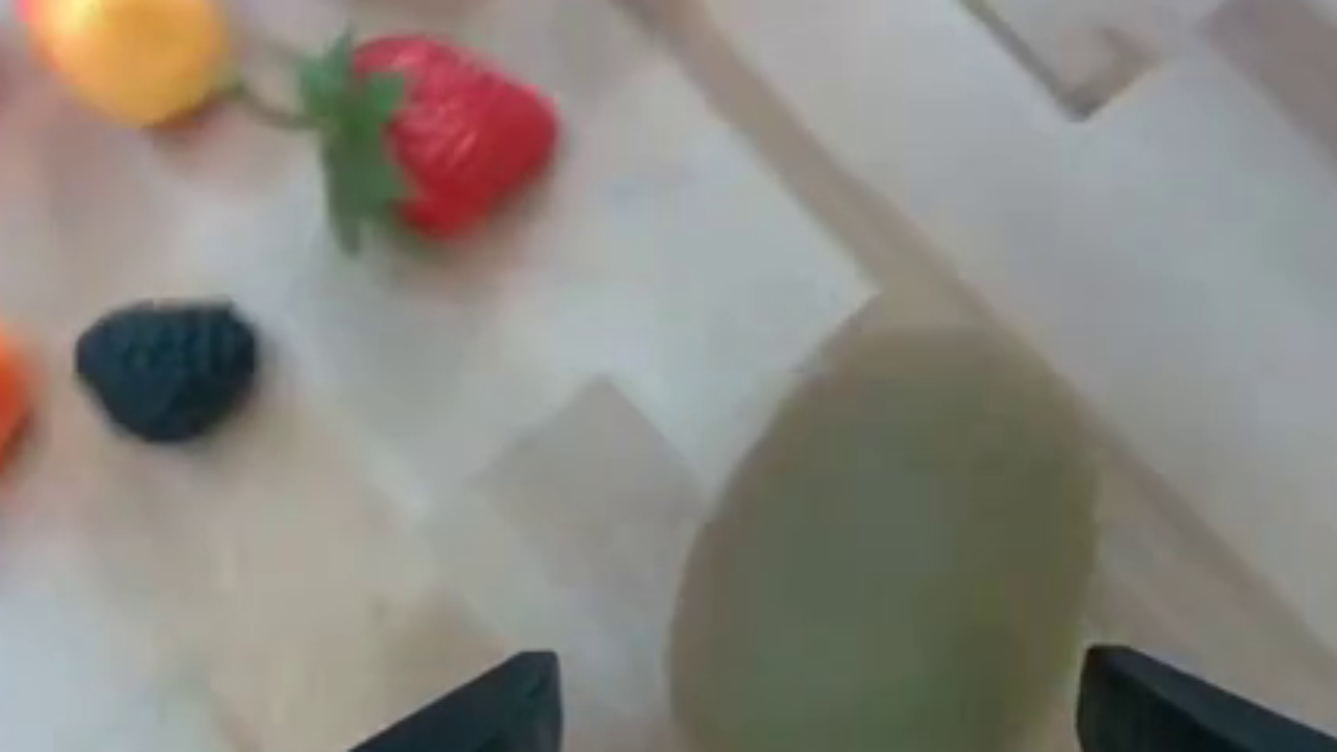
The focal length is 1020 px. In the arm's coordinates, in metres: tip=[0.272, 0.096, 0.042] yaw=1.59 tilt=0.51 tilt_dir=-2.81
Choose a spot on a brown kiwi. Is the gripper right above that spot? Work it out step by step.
Brown kiwi: pixel (887, 584)
Spot straight below the gripper: (869, 687)
Error right in the image ≈ 0.003 m
Error up in the image ≈ 0.016 m
Image right, in the arm's axes = (cos(yaw), sin(yaw)) = (cos(1.59), sin(1.59)) = (-0.019, 1.000)
Image up, in the arm's axes = (-sin(yaw), cos(yaw)) = (-1.000, -0.019)
Move = error right × image right + error up × image up = 0.003 × (-0.019, 1.000) + 0.016 × (-1.000, -0.019) = (-0.016, 0.003) m
Target = tip + move = (0.272, 0.096) + (-0.016, 0.003) = (0.256, 0.099) m
Distance to move = √((-0.016)² + 0.003²) = 0.016 m
Lined up (within 0.02 m)? 0.016 < 0.02, so yes
